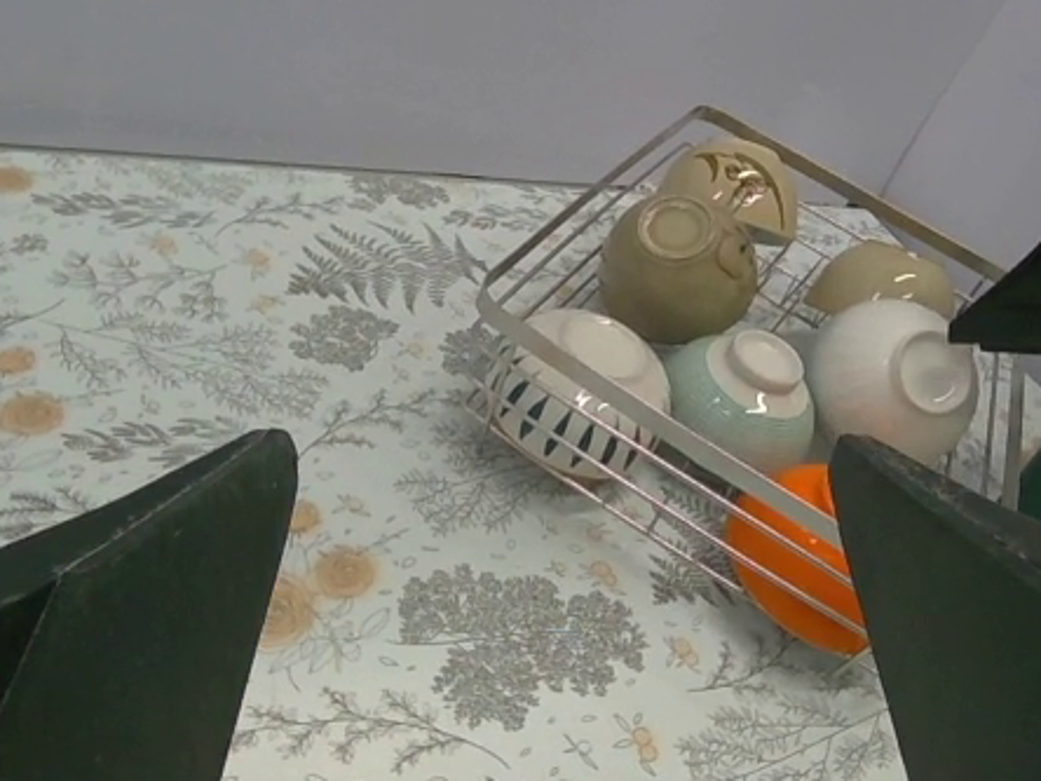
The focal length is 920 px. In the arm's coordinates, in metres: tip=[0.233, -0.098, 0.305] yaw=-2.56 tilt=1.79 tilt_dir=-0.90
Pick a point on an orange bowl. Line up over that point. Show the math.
Orange bowl: at (753, 538)
Where the gripper would land: below the image
Error right in the image ≈ 0.192 m
Error up in the image ≈ 0.229 m
Image right, in the arm's axes = (cos(yaw), sin(yaw)) = (cos(-2.56), sin(-2.56)) = (-0.836, -0.549)
Image up, in the arm's axes = (-sin(yaw), cos(yaw)) = (0.549, -0.836)
Move = error right × image right + error up × image up = 0.192 × (-0.836, -0.549) + 0.229 × (0.549, -0.836) = (-0.035, -0.297) m
Target = tip + move = (0.233, -0.098) + (-0.035, -0.297) = (0.198, -0.395) m
Length of the move = √((-0.035)² + (-0.297)²) = 0.299 m
Lined up to begin with (within 0.02 m)? 0.299 ≥ 0.02, so no
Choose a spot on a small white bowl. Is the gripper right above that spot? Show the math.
Small white bowl: at (545, 409)
Where the gripper would land: below the image
Error right in the image ≈ 0.067 m
Error up in the image ≈ 0.273 m
Image right, in the arm's axes = (cos(yaw), sin(yaw)) = (cos(-2.56), sin(-2.56)) = (-0.836, -0.549)
Image up, in the arm's axes = (-sin(yaw), cos(yaw)) = (0.549, -0.836)
Move = error right × image right + error up × image up = 0.067 × (-0.836, -0.549) + 0.273 × (0.549, -0.836) = (0.094, -0.265) m
Target = tip + move = (0.233, -0.098) + (0.094, -0.265) = (0.327, -0.363) m
Length of the move = √(0.094² + (-0.265)²) = 0.281 m
Lined up (within 0.02 m)? 0.281 ≥ 0.02, so no
